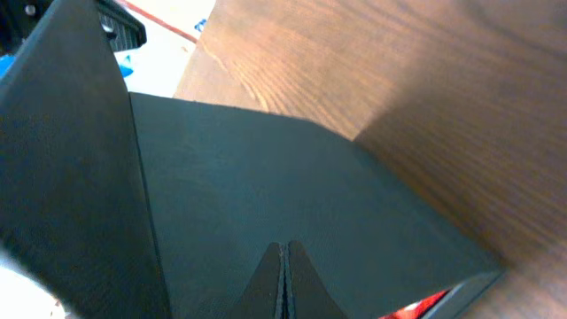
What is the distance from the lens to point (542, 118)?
23.1 cm

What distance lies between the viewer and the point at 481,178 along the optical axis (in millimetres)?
254

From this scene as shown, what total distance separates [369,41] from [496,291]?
30.8 cm

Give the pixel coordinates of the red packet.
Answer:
(416, 308)

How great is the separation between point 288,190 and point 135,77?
1.12 metres

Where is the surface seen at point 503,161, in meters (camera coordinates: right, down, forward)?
(0.191, 0.003, 0.244)

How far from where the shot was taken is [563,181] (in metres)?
0.21

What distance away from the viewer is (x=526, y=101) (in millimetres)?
241

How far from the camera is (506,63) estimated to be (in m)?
0.26

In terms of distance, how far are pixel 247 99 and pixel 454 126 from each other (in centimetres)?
38.9

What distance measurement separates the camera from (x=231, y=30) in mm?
700

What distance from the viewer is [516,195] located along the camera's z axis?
233 millimetres

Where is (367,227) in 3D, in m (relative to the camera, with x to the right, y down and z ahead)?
(0.061, 0.049, 0.203)

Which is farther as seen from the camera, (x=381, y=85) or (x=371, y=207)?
(x=381, y=85)

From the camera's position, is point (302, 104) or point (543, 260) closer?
point (543, 260)

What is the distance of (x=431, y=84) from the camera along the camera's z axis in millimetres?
305

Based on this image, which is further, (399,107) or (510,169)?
(399,107)

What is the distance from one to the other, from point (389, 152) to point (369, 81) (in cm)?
10.2

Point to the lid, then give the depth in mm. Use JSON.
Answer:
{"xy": [292, 177], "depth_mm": 225}
